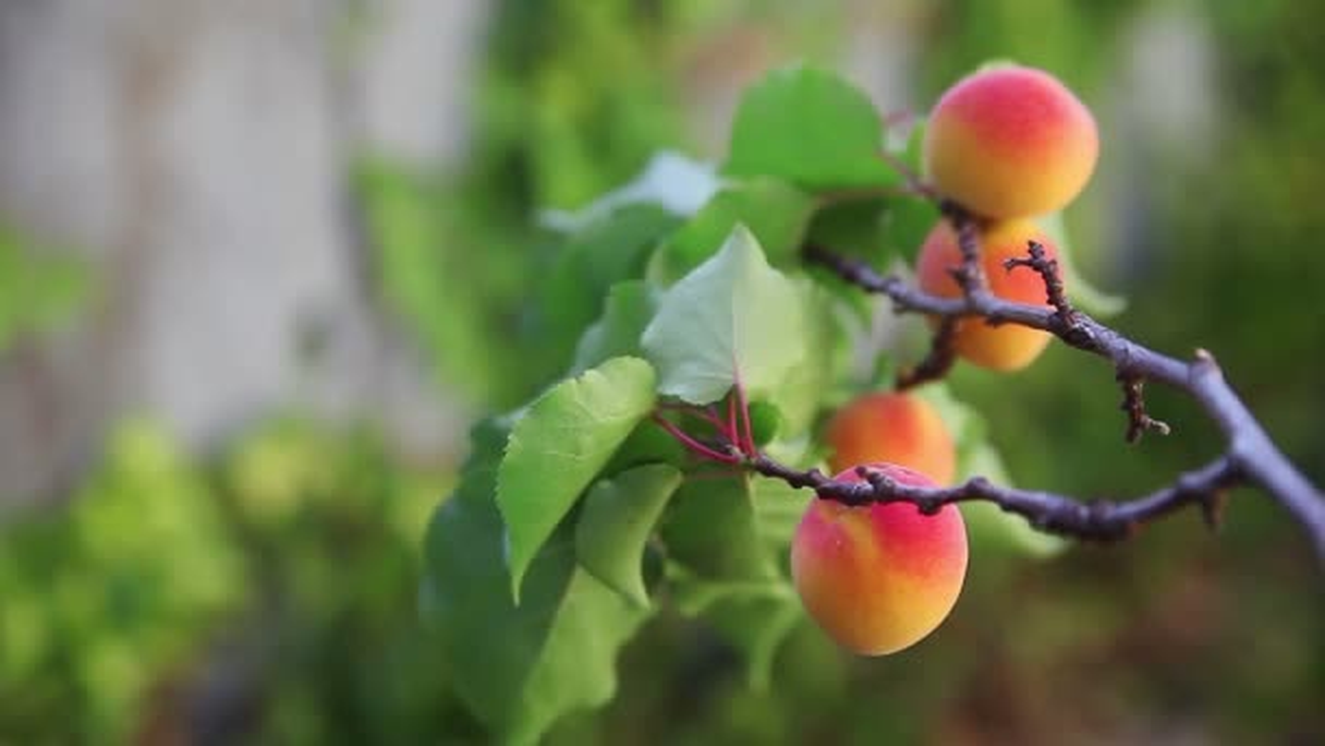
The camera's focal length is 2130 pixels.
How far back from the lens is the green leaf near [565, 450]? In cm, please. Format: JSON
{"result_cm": 54.1}
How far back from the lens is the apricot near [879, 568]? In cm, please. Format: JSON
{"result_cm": 51.1}
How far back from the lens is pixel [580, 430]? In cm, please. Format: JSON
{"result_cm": 54.0}
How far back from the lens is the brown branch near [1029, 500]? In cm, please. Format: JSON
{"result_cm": 46.8}
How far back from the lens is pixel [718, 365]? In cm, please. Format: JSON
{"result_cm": 56.4}
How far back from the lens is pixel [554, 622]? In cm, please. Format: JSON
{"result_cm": 60.7}
